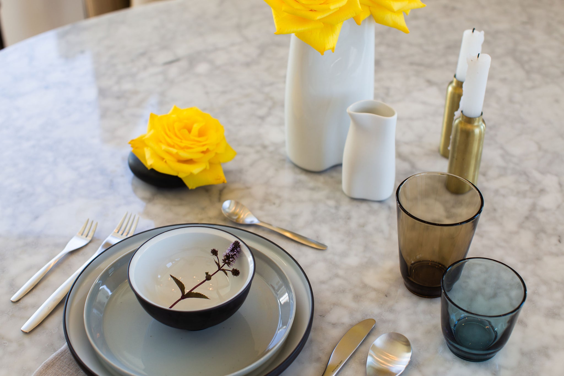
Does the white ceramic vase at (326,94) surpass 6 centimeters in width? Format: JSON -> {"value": true}
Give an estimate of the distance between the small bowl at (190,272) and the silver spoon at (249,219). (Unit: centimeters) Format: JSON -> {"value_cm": 14.0}
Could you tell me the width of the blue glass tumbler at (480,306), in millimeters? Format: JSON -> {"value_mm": 74}
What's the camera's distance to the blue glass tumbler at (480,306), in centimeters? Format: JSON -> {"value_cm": 69.6}
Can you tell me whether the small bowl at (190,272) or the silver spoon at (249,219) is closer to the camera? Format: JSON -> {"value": "small bowl"}
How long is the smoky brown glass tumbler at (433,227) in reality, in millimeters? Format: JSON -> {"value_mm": 126}
